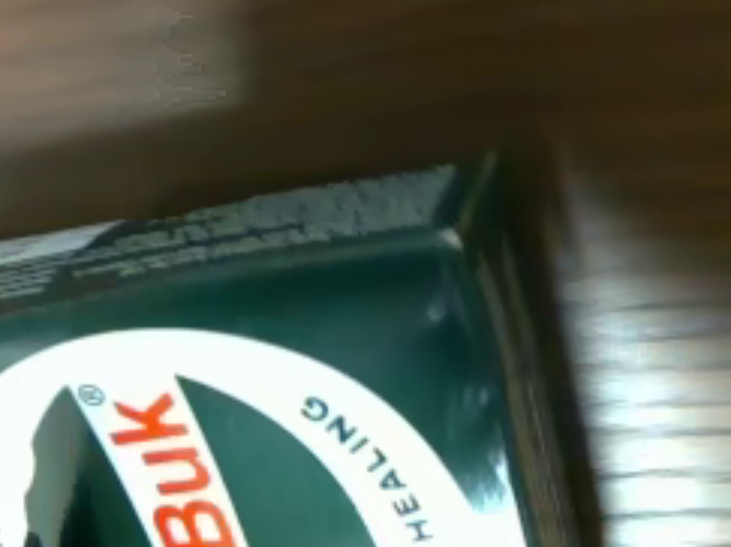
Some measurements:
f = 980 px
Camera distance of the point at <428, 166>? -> 9.5 cm
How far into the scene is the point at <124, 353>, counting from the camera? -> 8.6 cm
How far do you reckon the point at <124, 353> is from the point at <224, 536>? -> 1.9 cm
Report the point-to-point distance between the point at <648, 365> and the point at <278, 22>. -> 4.9 cm
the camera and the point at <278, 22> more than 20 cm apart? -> no
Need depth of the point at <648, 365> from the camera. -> 9.7 cm
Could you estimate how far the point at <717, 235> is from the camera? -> 9.0 cm
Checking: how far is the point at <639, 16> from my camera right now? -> 8.4 cm
